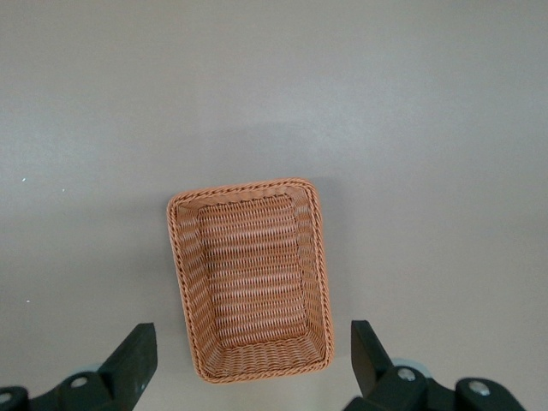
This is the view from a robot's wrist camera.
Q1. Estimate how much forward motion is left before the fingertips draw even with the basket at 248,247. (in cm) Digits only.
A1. 42.3

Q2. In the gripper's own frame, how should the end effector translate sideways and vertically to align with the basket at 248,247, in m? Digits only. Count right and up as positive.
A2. [-0.034, -0.062]

